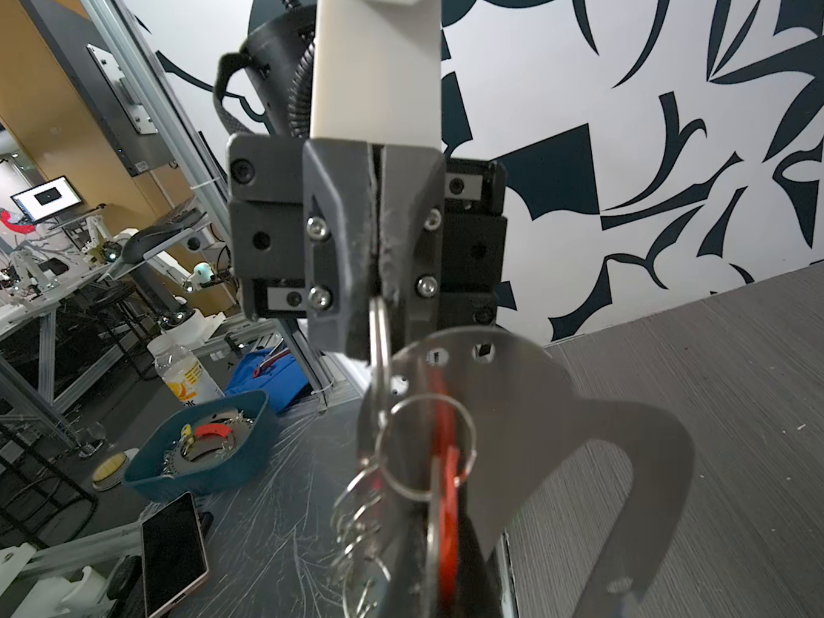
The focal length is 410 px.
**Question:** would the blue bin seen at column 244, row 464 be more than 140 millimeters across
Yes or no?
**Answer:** yes

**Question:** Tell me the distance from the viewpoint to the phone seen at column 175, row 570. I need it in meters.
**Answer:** approx. 0.532 meters

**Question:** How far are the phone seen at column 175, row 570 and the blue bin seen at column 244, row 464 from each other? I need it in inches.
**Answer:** approx. 5.7 inches

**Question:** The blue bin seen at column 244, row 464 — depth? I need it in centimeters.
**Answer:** approx. 64.0 centimeters

